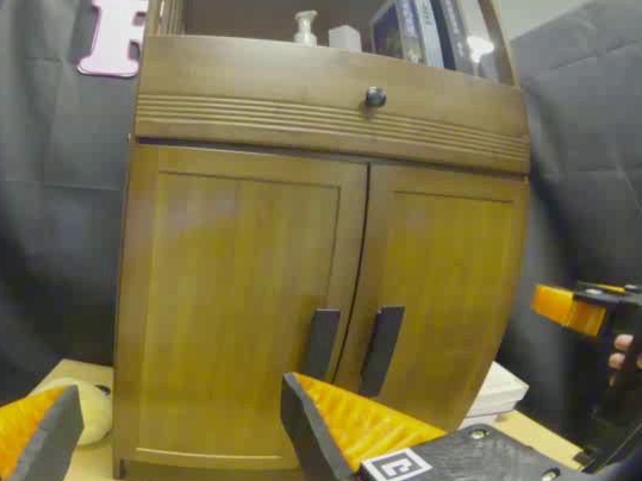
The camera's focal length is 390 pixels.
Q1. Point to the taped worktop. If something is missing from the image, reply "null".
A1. null

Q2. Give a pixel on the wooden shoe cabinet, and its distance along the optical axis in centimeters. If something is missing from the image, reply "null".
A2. x=322, y=118, 46.1 cm

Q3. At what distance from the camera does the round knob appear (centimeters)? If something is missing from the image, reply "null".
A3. 45.8

